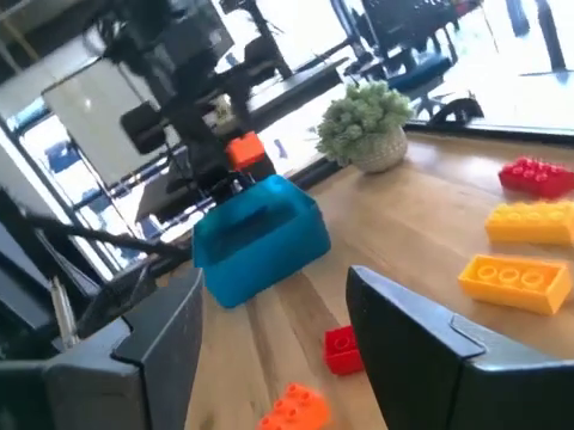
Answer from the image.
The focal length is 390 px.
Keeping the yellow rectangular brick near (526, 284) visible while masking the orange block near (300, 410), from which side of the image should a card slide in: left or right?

left

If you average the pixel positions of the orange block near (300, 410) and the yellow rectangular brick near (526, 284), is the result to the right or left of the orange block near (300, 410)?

right

